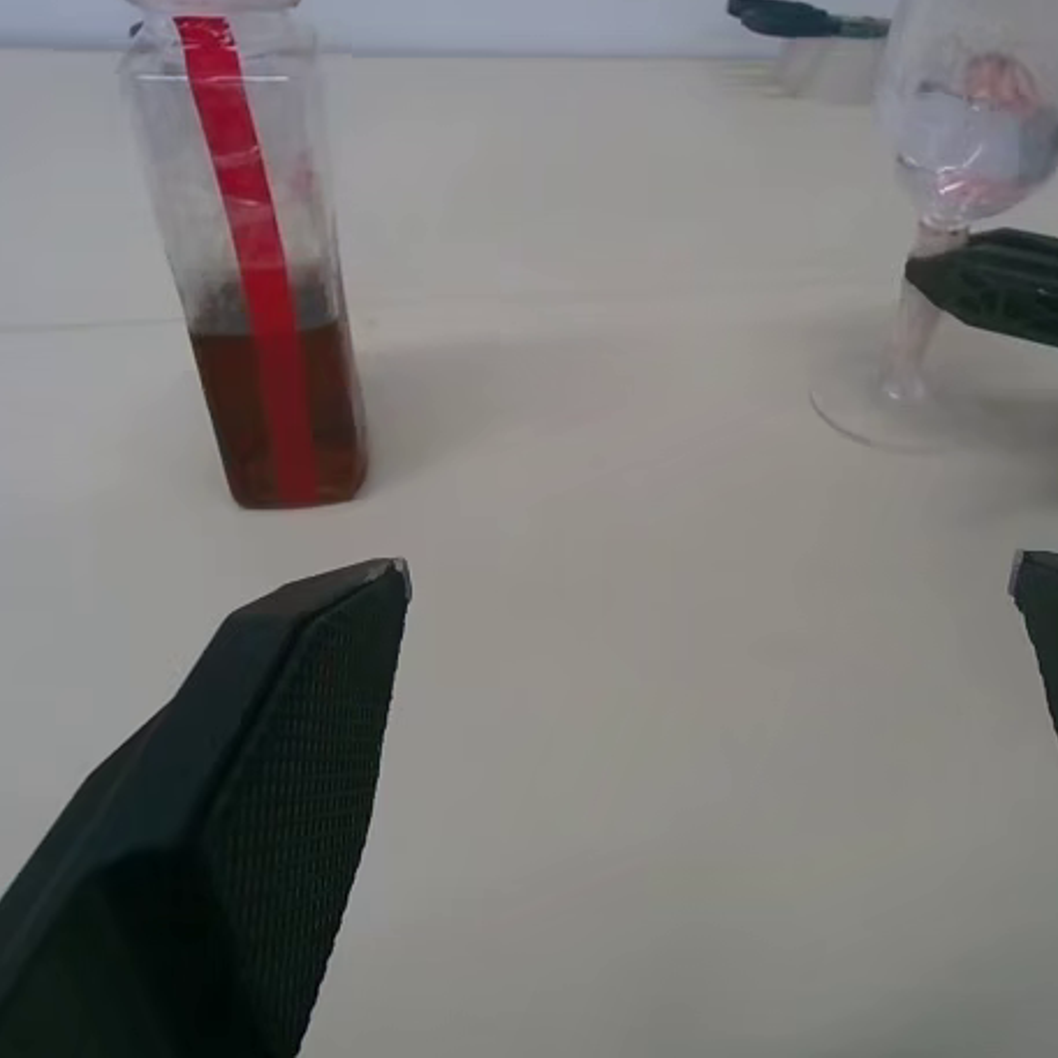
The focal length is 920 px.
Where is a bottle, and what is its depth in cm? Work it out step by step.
Location: (218, 63)
Opposite edges: (162, 233), (332, 212)
Size in the image = sqrt((332 - 162)^2 + (233 - 212)^2) = 171 px
Real size ≈ 4.1 cm
Distance = focal length * real size / size in the image = 920 * 4.1 / 171 = 22.1 cm
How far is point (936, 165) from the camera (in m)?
0.279
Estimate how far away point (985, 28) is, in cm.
25.3
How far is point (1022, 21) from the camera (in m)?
0.248
